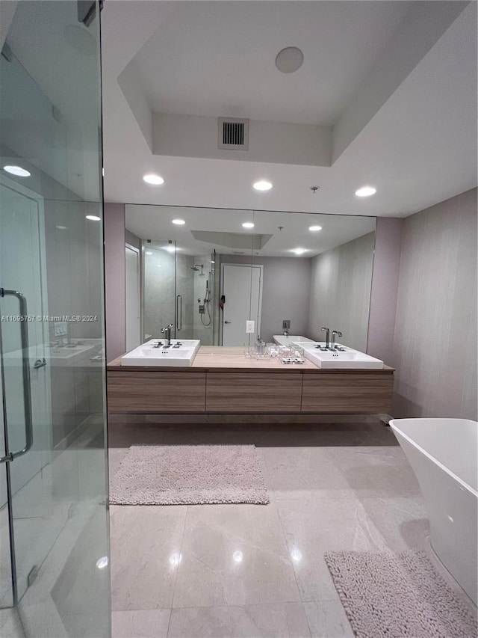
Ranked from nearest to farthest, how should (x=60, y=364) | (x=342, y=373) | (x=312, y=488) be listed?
(x=60, y=364)
(x=312, y=488)
(x=342, y=373)

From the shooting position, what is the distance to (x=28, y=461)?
1409 mm

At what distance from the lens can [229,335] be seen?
112 inches

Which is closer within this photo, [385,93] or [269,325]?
[385,93]

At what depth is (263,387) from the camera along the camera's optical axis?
2354 millimetres

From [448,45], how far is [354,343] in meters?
2.47

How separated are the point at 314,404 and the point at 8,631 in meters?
2.24

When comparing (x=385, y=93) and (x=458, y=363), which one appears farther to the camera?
(x=458, y=363)

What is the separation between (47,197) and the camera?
1277 mm

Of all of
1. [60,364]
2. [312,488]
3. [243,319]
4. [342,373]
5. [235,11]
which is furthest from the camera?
[243,319]

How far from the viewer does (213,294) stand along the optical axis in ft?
9.04

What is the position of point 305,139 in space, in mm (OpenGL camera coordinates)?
(446, 1209, -1670)

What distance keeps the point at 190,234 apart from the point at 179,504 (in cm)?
240

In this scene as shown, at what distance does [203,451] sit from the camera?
88.5 inches

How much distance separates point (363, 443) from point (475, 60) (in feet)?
9.03

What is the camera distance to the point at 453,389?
213 centimetres

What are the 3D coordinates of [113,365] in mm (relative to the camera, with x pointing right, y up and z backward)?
(-1149, -425, -2273)

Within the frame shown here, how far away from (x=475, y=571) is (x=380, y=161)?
7.34 feet

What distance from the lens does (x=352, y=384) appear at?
2396 mm

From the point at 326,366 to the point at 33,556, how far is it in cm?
232

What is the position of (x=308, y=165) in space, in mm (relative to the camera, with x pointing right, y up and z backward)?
(476, 1044, -1688)

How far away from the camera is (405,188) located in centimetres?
204

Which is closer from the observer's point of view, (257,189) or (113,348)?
(257,189)
